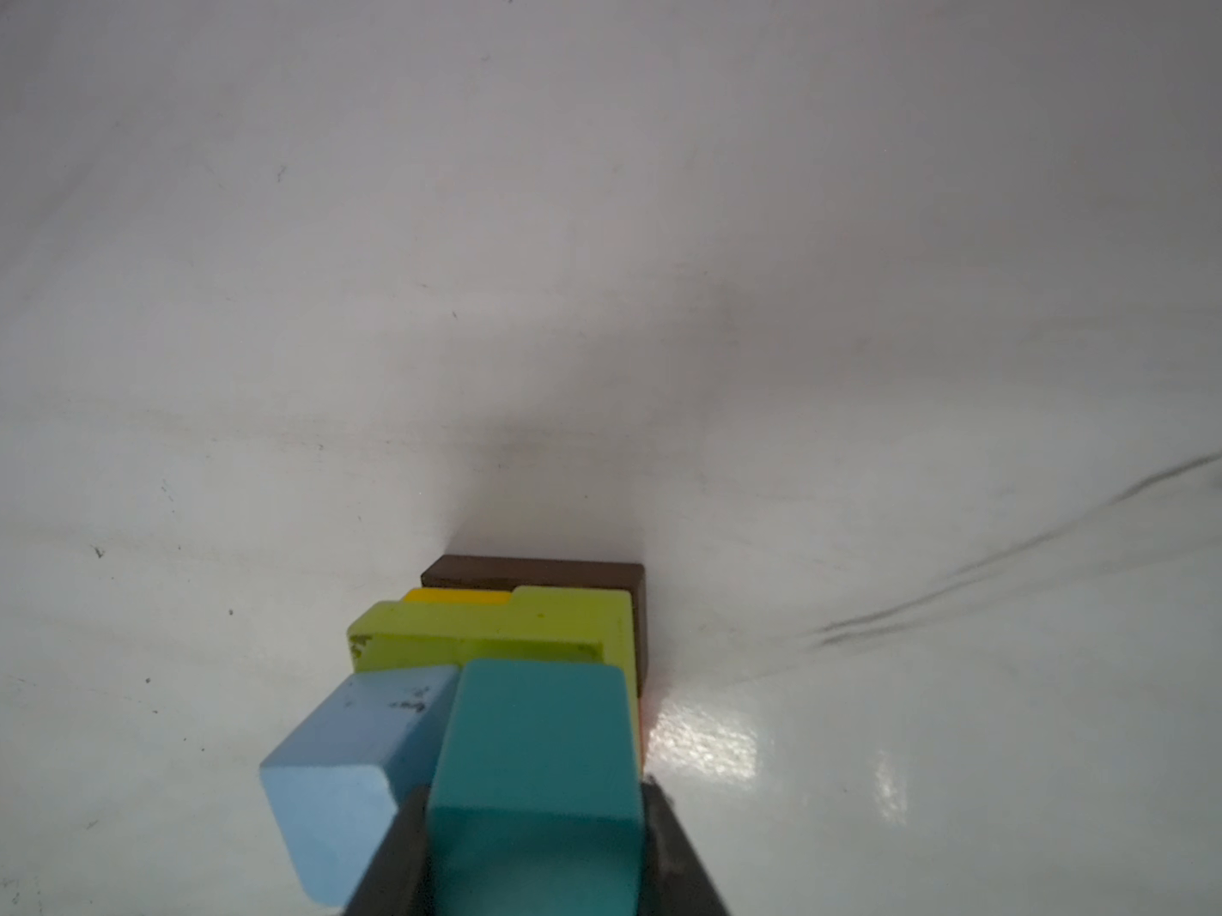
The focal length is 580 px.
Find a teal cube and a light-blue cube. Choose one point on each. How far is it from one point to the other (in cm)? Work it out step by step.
Teal cube: pixel (534, 799), depth ≈ 7.9 cm
Light-blue cube: pixel (339, 774), depth ≈ 9.9 cm
Gap in the image plane ≈ 3.4 cm
Depth gap = 9.9 - 7.9 = 2.0 cm
Distance = √(gap in the image plane² + depth gap²) = √(3.4² + 2.0²) = 3.9 cm
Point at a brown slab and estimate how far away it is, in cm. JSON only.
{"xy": [459, 570], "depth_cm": 16.0}
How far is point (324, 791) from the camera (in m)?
0.102
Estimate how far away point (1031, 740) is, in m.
0.132
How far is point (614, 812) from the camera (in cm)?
7.7
